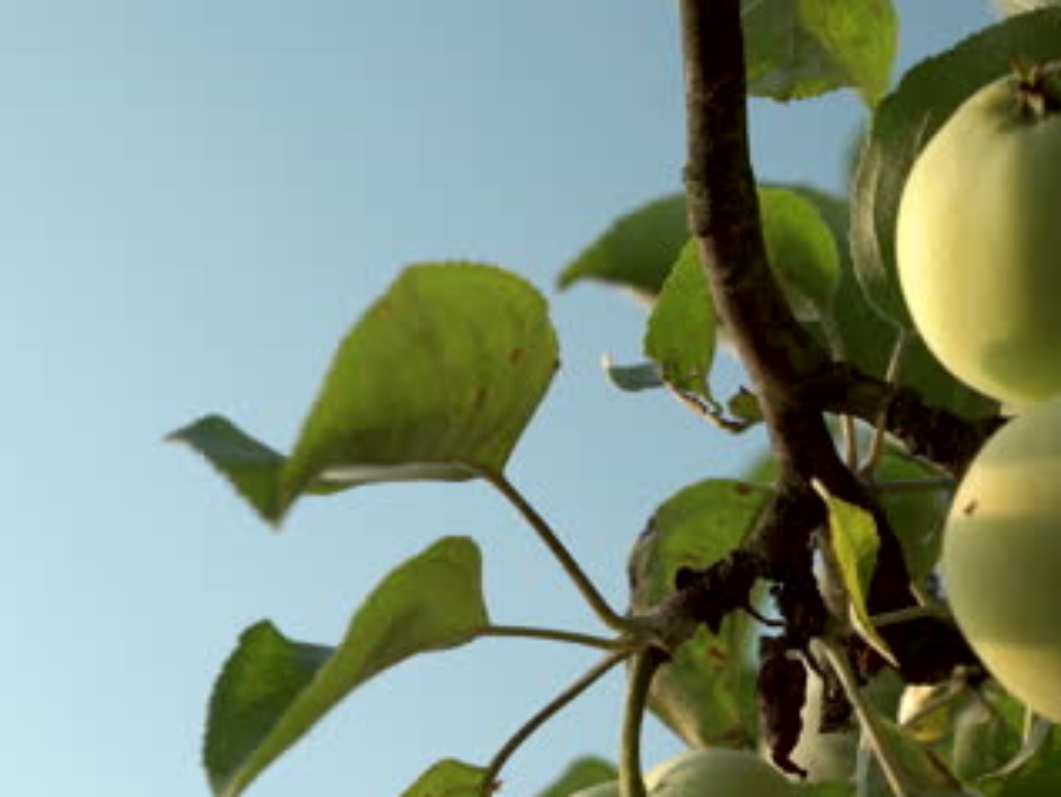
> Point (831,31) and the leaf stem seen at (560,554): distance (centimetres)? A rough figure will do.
14cm.
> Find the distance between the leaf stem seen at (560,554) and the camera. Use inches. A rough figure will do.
21in.
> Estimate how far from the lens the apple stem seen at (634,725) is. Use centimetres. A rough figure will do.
52cm.
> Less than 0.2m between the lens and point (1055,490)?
No.
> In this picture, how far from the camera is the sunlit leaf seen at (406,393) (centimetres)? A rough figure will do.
46cm.
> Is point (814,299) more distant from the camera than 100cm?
No.
